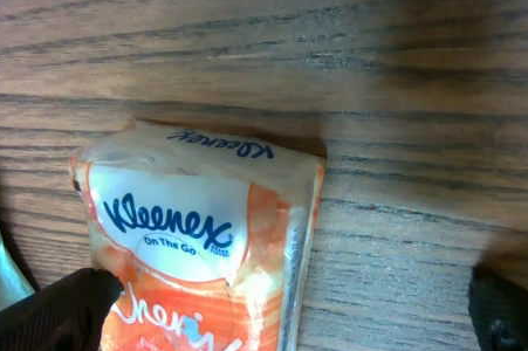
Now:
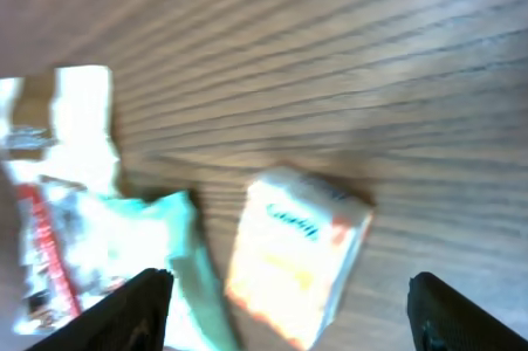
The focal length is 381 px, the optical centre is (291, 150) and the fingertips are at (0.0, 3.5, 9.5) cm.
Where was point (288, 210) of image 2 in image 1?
[159, 203]
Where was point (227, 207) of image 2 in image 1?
[42, 175]
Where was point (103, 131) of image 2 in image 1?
out of view
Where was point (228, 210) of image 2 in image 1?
[45, 179]
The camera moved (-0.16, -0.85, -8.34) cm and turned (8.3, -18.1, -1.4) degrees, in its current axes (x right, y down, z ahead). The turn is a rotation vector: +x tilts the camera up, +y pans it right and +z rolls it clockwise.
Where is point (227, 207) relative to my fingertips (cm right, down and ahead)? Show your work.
Same point in image 1: (42, 175)
Lens distortion: small
With the camera's turn undone = (42, 175) rotated by (-8.3, 18.1, 1.4) degrees = (185, 220)
Shift in x = 185 - 227 = -42 px
Pixels from centre = 185 - 291 = -106 px
Depth = (focal length * move right - pixels from centre * move ahead) / shift = (381 * (-0.16) - (-106) * (-8.34)) / (-42) = (-60.96 - 884.04) / (-42) = -945 / (-42) = 22.5 cm
Right of the camera = (x - centre x) * depth / focal length = (227 - 291) * 22.5 / 381 = -3.8 cm
Down from the camera = (y - centre y) * depth / focal length = (207 - 150) * 22.5 / 381 = 3.4 cm
Offset = (right, down, depth) - fingertips = (-3.8, 3.4, 22.5) - (0.0, 3.5, 9.5) = (-3.8, -0.1, 13.0) cm
If I closed now, would that point be between the fingertips? no
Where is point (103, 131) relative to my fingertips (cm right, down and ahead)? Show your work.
Same point in image 1: out of view, so can't triangulate
Estimated depth: about 24.2 cm
Right of the camera = (x - centre x) * depth / focal length = (103 - 291) * 24.2 / 381 = -11.9 cm
Down from the camera = (y - centre y) * depth / focal length = (131 - 150) * 24.2 / 381 = -1.2 cm
Offset = (right, down, depth) - fingertips = (-11.9, -1.2, 24.2) - (0.0, 3.5, 9.5) = (-11.9, -4.7, 14.7) cm
If I closed now, would that point be between the fingertips? no
